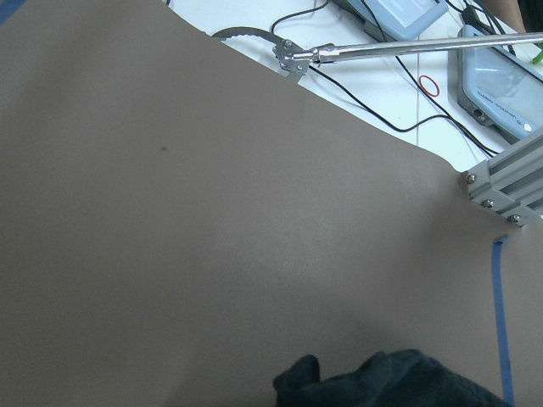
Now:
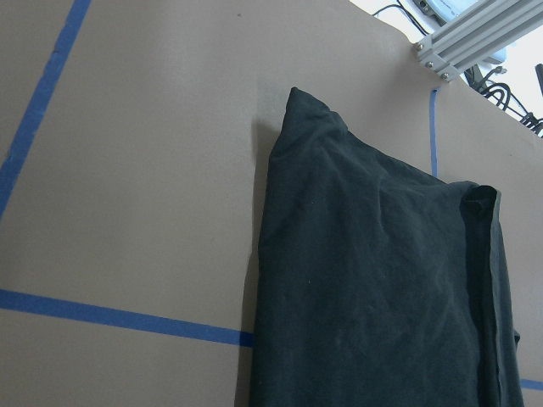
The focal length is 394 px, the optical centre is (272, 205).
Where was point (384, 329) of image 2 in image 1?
out of view
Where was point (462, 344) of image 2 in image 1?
out of view
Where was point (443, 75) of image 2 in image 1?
[511, 218]
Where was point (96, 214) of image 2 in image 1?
out of view
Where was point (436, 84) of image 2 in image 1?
[501, 231]
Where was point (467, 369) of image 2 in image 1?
out of view
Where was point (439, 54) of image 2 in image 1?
[501, 190]
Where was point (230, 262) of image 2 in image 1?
out of view
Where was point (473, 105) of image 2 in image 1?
out of view
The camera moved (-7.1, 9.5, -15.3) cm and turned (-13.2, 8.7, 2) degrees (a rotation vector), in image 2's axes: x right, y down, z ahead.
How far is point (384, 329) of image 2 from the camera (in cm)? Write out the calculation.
In image 1: out of view, so can't triangulate
Depth by eye ≈ 34.4 cm
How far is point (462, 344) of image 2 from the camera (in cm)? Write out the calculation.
In image 1: out of view, so can't triangulate
Depth by eye ≈ 38.8 cm
